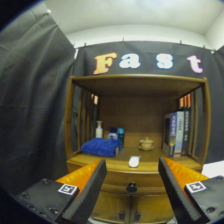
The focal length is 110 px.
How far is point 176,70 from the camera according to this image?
878 millimetres

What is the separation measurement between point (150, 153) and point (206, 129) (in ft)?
1.176

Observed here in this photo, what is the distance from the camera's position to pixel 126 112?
2.525ft

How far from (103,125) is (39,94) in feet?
2.213

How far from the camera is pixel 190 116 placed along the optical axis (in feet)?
1.481

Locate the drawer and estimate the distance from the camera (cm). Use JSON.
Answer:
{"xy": [115, 183], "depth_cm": 37.7}

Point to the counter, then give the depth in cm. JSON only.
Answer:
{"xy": [115, 164], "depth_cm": 44.5}

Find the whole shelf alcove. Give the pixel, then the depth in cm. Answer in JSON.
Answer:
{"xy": [136, 110], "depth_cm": 75.2}

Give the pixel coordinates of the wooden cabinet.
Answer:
[136, 207]

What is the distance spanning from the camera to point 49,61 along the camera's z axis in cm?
93.0

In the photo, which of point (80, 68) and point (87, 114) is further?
point (80, 68)

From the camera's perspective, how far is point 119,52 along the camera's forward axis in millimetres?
1077

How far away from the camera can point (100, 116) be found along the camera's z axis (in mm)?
818

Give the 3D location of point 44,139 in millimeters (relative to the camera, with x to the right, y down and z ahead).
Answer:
(-644, 282, 880)

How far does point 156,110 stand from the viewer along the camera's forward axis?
0.713 metres

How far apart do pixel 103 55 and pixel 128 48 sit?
0.305m

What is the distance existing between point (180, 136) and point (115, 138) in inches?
15.84

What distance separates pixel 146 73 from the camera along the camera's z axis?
3.152 ft

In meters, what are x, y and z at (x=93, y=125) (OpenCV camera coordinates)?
(-0.130, 0.103, 0.758)

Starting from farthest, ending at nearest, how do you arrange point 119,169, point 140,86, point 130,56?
point 130,56, point 140,86, point 119,169

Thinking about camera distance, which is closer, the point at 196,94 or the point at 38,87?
the point at 196,94
